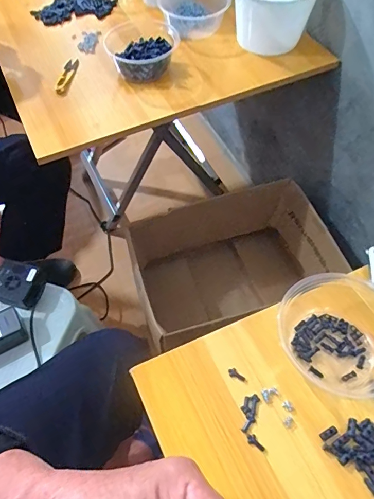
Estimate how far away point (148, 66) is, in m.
0.77
